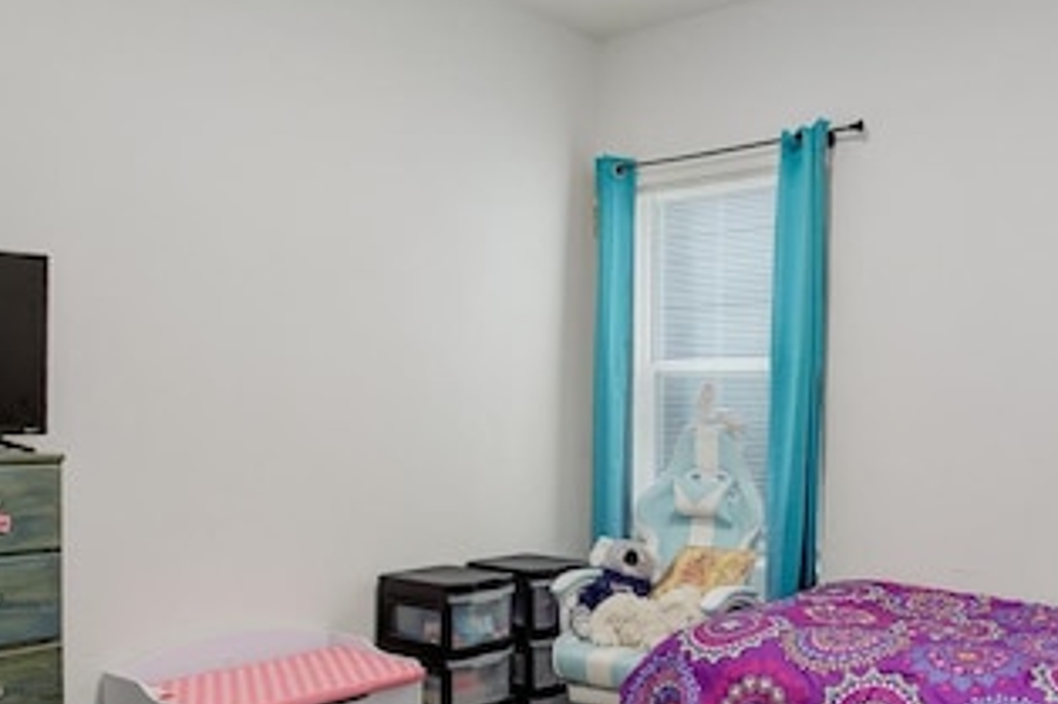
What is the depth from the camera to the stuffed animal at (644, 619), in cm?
367.0
